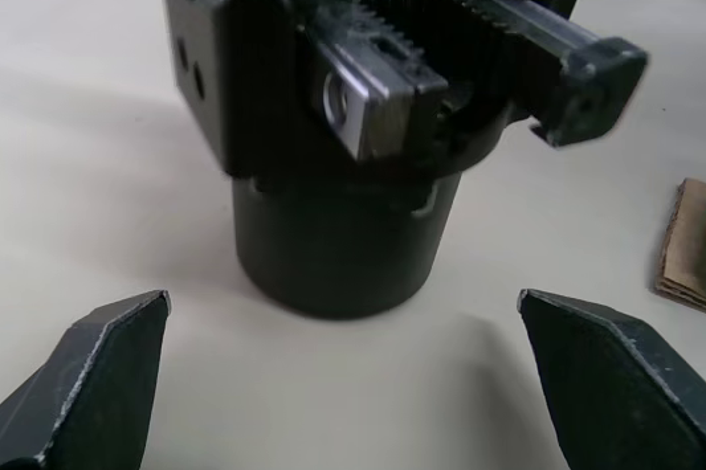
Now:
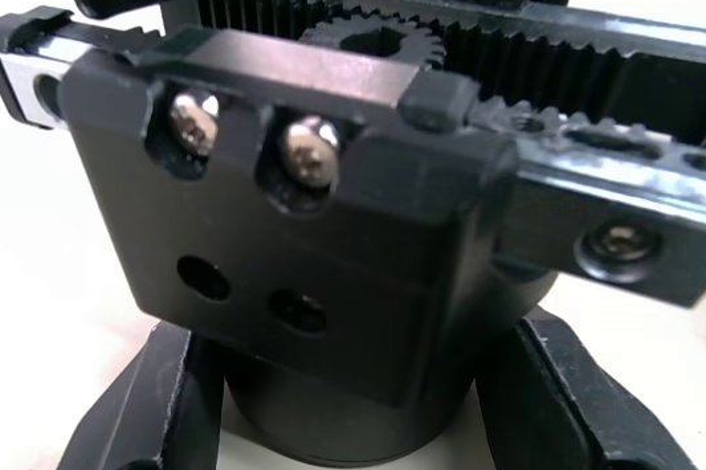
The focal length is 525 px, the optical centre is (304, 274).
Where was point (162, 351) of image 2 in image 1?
on the gripper
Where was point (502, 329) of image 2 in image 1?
on the gripper
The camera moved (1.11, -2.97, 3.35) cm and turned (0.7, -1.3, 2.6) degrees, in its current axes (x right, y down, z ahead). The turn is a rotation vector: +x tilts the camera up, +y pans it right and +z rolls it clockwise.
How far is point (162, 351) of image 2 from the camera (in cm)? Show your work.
In image 1: it moves with the camera, so can't triangulate
Depth by eye ~ 7.2 cm
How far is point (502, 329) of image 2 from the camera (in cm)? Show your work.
In image 1: it moves with the camera, so can't triangulate
Depth by eye ~ 6.3 cm
